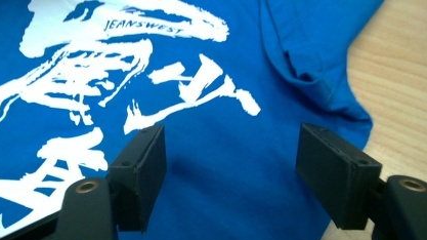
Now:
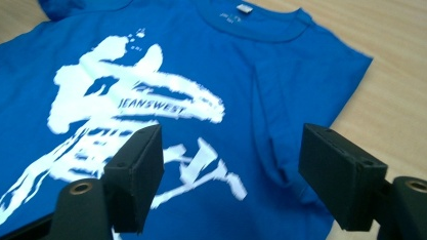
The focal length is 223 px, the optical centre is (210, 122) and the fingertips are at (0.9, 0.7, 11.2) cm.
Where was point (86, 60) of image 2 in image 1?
out of view
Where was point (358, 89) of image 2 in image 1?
[384, 6]
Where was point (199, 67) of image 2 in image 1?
out of view
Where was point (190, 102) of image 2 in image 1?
[189, 23]
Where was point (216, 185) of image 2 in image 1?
[223, 101]
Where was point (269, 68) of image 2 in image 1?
out of view
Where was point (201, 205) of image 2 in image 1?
[206, 123]
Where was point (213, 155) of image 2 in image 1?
[217, 71]
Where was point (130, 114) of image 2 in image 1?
[118, 35]
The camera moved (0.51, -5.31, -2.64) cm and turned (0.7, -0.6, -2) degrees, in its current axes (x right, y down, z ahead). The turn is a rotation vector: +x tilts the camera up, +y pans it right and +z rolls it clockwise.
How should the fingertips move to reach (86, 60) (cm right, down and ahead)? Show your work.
Same point in image 1: out of view, so can't triangulate
Depth ~ 21.3 cm
Right of the camera ~ -11.9 cm
Down from the camera ~ -6.1 cm
Offset = (right, down, depth) - fingertips = (-11.9, -6.1, 21.3) - (0.9, 0.7, 11.2) = (-12.8, -6.8, 10.1) cm
Is that point where the fingertips would close? no
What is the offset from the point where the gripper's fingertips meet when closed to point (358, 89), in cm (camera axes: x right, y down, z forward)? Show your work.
Same point in image 1: (384, 6)
Lens distortion: small
With the camera's turn undone = (384, 6) rotated by (-0.7, 0.6, 2) degrees = (391, 15)
Parallax in y = 15 - 89 = -74 px
Pixels from centre = 15 - 122 = -107 px
Depth = (focal length * move down - pixels from centre * move ahead) / parallax = (223 * (-5.31) - (-107) * (-2.64)) / (-74) = (-1184.13 - 282.48) / (-74) = -1466.61 / (-74) = 19.8 cm
Right of the camera ~ 13.3 cm
Down from the camera ~ -3.0 cm
Offset = (right, down, depth) - fingertips = (13.3, -3.0, 19.8) - (0.9, 0.7, 11.2) = (12.4, -3.7, 8.6) cm
Is that point where the fingertips would close? no
